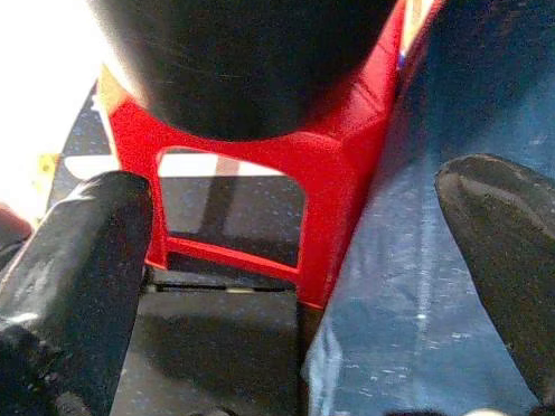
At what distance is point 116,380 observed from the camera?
7.5 cm

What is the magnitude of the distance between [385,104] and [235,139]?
145 mm

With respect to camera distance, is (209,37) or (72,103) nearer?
(209,37)

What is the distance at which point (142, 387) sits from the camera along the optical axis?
694 millimetres

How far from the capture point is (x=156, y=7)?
0.229 meters

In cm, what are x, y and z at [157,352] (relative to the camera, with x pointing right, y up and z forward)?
(-19.1, -22.9, 71.6)

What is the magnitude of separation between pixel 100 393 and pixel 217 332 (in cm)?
68.2

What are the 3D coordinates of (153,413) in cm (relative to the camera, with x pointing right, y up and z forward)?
(-18.5, -30.6, 67.6)

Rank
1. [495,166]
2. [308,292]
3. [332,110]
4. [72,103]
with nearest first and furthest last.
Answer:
[495,166] < [332,110] < [308,292] < [72,103]

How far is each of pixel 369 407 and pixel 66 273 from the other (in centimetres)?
23.0

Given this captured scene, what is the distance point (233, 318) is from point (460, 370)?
0.593m

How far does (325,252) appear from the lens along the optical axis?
0.555 m

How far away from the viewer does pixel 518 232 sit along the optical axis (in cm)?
7.5

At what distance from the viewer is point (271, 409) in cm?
67.1

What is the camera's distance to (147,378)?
0.699 meters

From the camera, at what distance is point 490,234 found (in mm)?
83

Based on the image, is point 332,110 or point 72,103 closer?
point 332,110

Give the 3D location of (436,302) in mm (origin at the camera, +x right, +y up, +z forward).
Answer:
(69, -41, 199)

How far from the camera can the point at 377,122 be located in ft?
1.293

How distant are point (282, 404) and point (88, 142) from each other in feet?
1.970

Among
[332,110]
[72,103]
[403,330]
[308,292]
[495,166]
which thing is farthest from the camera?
[72,103]

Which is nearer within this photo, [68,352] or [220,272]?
[68,352]

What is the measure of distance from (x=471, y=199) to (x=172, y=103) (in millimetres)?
263
